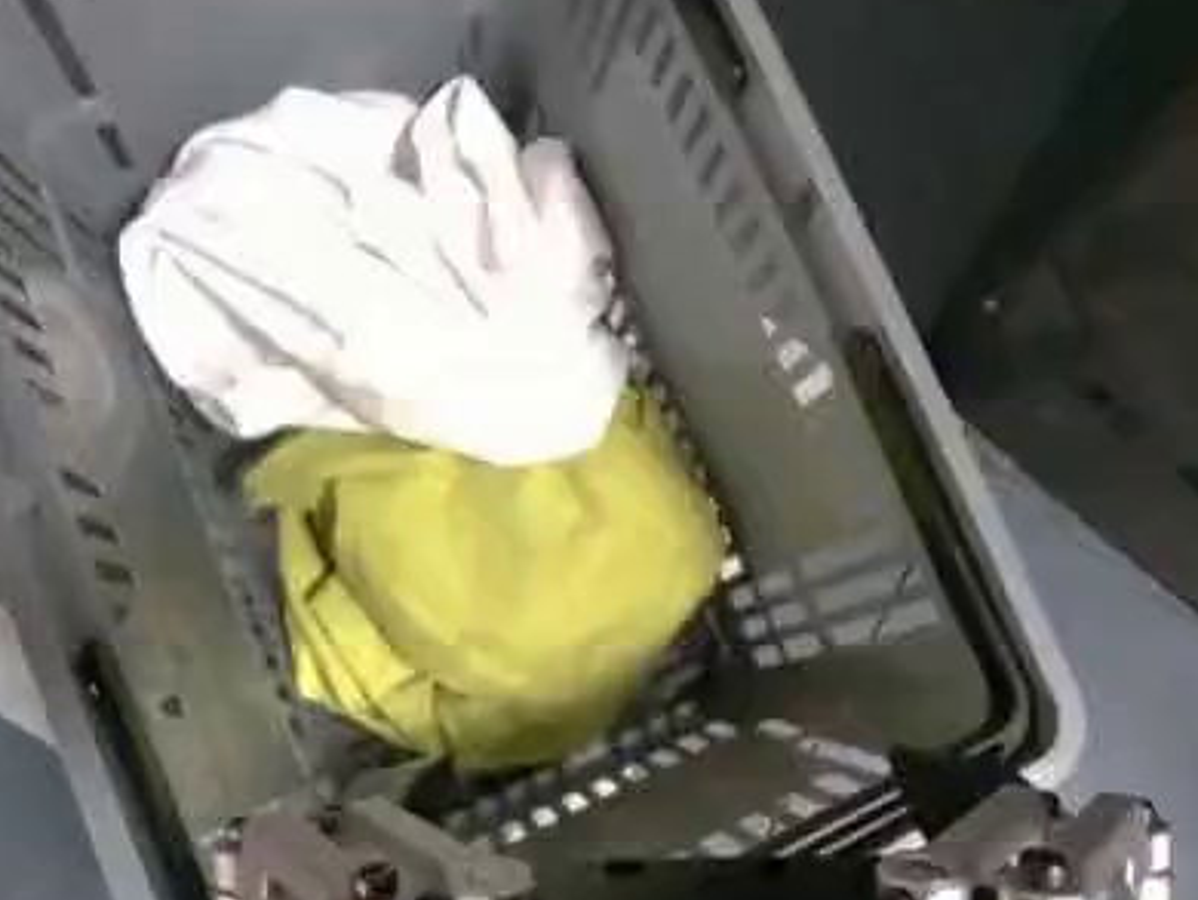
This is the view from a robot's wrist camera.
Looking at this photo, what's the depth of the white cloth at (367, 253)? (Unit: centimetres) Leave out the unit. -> 44.7
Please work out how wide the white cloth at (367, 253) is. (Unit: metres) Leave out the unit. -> 0.152
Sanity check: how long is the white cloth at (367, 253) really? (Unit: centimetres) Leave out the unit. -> 21.5
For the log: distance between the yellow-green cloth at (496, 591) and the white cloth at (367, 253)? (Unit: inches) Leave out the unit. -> 6.3
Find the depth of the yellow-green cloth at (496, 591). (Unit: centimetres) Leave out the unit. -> 44.1
